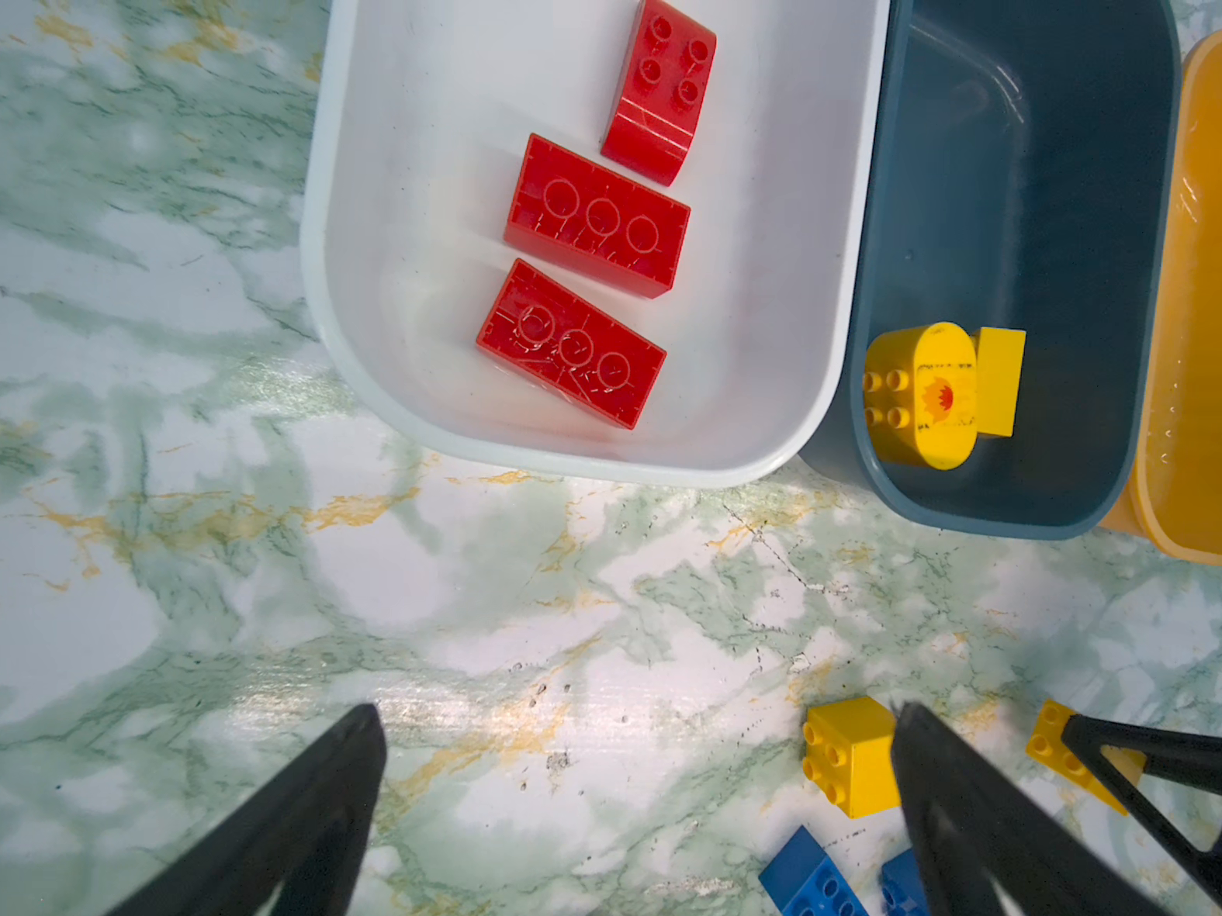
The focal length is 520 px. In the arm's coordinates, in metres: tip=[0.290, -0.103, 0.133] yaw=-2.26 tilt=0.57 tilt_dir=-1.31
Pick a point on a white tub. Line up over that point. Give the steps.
White tub: pixel (444, 75)
Spot straight below the gripper: (520, 563)
Gap right in the image ≈ -0.029 m
Gap up in the image ≈ 0.173 m
Image right, in the arm's axes = (cos(yaw), sin(yaw)) = (cos(-2.26), sin(-2.26)) = (-0.636, -0.772)
Image up, in the arm's axes = (-sin(yaw), cos(yaw)) = (0.772, -0.636)
Move = gap right · image right + gap up · image up = -0.029 · (-0.636, -0.772) + 0.173 · (0.772, -0.636) = (0.152, -0.088) m
Target = tip + move = (0.290, -0.103) + (0.152, -0.088) = (0.442, -0.191) m
Length of the move = √(0.152² + (-0.088)²) = 0.176 m
Lined up to begin with (within 0.02 m)? 0.176 ≥ 0.02, so no
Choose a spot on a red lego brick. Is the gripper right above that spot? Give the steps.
Red lego brick: pixel (543, 331)
Spot straight below the gripper: (520, 563)
Gap right in the image ≈ 0.005 m
Gap up in the image ≈ 0.085 m
Image right, in the arm's axes = (cos(yaw), sin(yaw)) = (cos(-2.26), sin(-2.26)) = (-0.636, -0.772)
Image up, in the arm's axes = (-sin(yaw), cos(yaw)) = (0.772, -0.636)
Move = gap right · image right + gap up · image up = 0.005 · (-0.636, -0.772) + 0.085 · (0.772, -0.636) = (0.062, -0.058) m
Target = tip + move = (0.290, -0.103) + (0.062, -0.058) = (0.352, -0.161) m
Length of the move = √(0.062² + (-0.058)²) = 0.085 m
Lined up (within 0.02 m)? 0.085 ≥ 0.02, so no
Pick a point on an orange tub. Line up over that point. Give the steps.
Orange tub: pixel (1220, 489)
Spot straight below the gripper: (520, 563)
Gap right in the image ≈ 0.415 m
Gap up in the image ≈ 0.014 m
Image right, in the arm's axes = (cos(yaw), sin(yaw)) = (cos(-2.26), sin(-2.26)) = (-0.636, -0.772)
Image up, in the arm's axes = (-sin(yaw), cos(yaw)) = (0.772, -0.636)
Move = gap right · image right + gap up · image up = 0.415 · (-0.636, -0.772) + 0.014 · (0.772, -0.636) = (-0.253, -0.329) m
Target = tip + move = (0.290, -0.103) + (-0.253, -0.329) = (0.037, -0.432) m
Length of the move = √((-0.253)² + (-0.329)²) = 0.415 m
Lined up to begin with (within 0.02 m)? 0.415 ≥ 0.02, so no
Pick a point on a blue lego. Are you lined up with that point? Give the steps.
Blue lego: pixel (801, 880)
Spot straight below the gripper: (520, 563)
Gap right in the image ≈ 0.126 m
Gap up in the image ≈ -0.146 m
Image right, in the arm's axes = (cos(yaw), sin(yaw)) = (cos(-2.26), sin(-2.26)) = (-0.636, -0.772)
Image up, in the arm's axes = (-sin(yaw), cos(yaw)) = (0.772, -0.636)
Move = gap right · image right + gap up · image up = 0.126 · (-0.636, -0.772) + (-0.146) · (0.772, -0.636) = (-0.193, -0.004) m
Target = tip + move = (0.290, -0.103) + (-0.193, -0.004) = (0.097, -0.107) m
Length of the move = √((-0.193)² + (-0.004)²) = 0.193 m
Lined up (within 0.02 m)? 0.193 ≥ 0.02, so no
